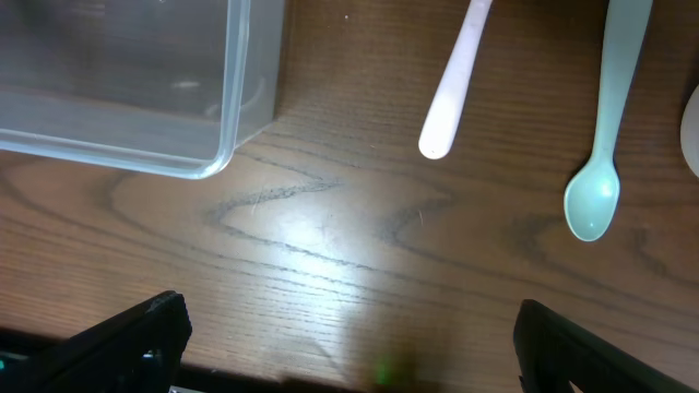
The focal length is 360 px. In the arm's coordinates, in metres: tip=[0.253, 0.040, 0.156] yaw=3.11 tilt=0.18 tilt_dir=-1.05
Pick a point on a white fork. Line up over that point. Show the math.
White fork: at (453, 88)
Where the gripper would land: (369, 179)
Offset right in the picture ≈ 0.053 m
Offset up in the picture ≈ 0.064 m
Picture right, in the arm's axes = (cos(yaw), sin(yaw)) = (cos(3.11), sin(3.11)) = (-1.000, 0.032)
Picture up, in the arm's axes = (-sin(yaw), cos(yaw)) = (-0.032, -1.000)
Move = offset right × picture right + offset up × picture up = 0.053 × (-1.000, 0.032) + 0.064 × (-0.032, -1.000) = (-0.055, -0.062) m
Target = tip + move = (0.253, 0.040) + (-0.055, -0.062) = (0.198, -0.022) m
Length of the move = √((-0.055)² + (-0.062)²) = 0.083 m
Lined up before the move (within 0.02 m)? 0.083 ≥ 0.02, so no
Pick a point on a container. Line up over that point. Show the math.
Container: at (143, 88)
Where the gripper would land: (369, 179)
Offset right in the picture ≈ -0.165 m
Offset up in the picture ≈ 0.063 m
Picture right, in the arm's axes = (cos(yaw), sin(yaw)) = (cos(3.11), sin(3.11)) = (-1.000, 0.032)
Picture up, in the arm's axes = (-sin(yaw), cos(yaw)) = (-0.032, -1.000)
Move = offset right × picture right + offset up × picture up = -0.165 × (-1.000, 0.032) + 0.063 × (-0.032, -1.000) = (0.163, -0.068) m
Target = tip + move = (0.253, 0.040) + (0.163, -0.068) = (0.416, -0.028) m
Length of the move = √(0.163² + (-0.068)²) = 0.177 m
Lined up before the move (within 0.02 m)? 0.177 ≥ 0.02, so no
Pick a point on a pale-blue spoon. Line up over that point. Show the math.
Pale-blue spoon: at (600, 164)
Where the gripper would land: (369, 179)
Offset right in the picture ≈ 0.149 m
Offset up in the picture ≈ 0.018 m
Picture right, in the arm's axes = (cos(yaw), sin(yaw)) = (cos(3.11), sin(3.11)) = (-1.000, 0.032)
Picture up, in the arm's axes = (-sin(yaw), cos(yaw)) = (-0.032, -1.000)
Move = offset right × picture right + offset up × picture up = 0.149 × (-1.000, 0.032) + 0.018 × (-0.032, -1.000) = (-0.150, -0.013) m
Target = tip + move = (0.253, 0.040) + (-0.150, -0.013) = (0.103, 0.027) m
Length of the move = √((-0.150)² + (-0.013)²) = 0.151 m
Lined up before the move (within 0.02 m)? 0.151 ≥ 0.02, so no
